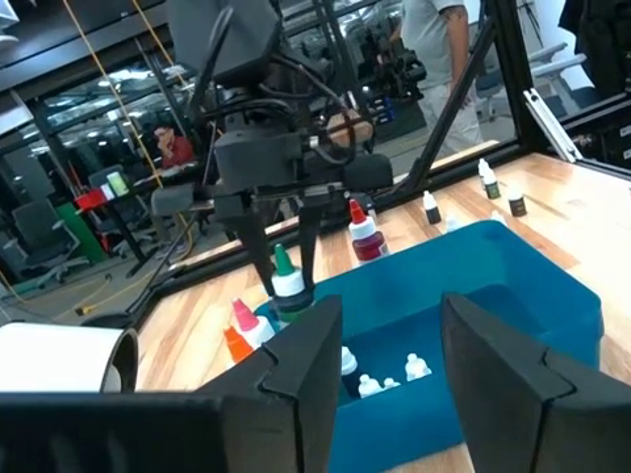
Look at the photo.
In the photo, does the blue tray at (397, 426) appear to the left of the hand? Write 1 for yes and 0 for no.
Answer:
0
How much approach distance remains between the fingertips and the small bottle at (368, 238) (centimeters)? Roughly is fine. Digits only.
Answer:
33
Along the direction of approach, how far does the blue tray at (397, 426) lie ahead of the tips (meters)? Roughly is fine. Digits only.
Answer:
0.11
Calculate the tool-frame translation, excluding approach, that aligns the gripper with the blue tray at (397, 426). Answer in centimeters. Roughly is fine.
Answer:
2 right, 14 down
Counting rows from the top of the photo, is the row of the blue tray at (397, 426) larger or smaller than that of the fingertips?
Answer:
larger
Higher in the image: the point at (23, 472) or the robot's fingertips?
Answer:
the robot's fingertips
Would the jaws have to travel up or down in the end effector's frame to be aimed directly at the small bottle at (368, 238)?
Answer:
down
